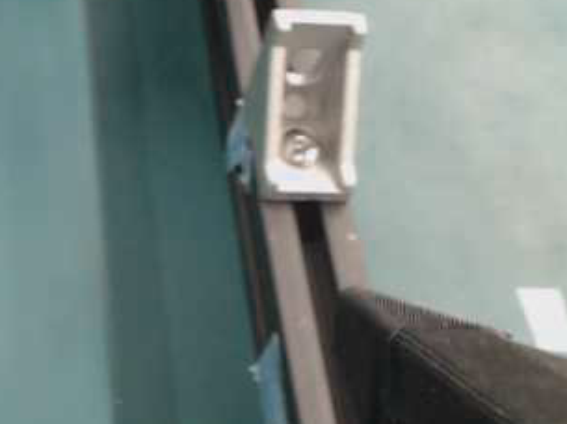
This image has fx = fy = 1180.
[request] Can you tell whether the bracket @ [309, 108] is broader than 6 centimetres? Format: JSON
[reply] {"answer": false}
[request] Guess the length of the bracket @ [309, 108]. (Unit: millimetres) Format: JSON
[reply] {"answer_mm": 38}
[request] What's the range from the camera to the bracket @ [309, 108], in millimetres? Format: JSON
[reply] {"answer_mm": 252}
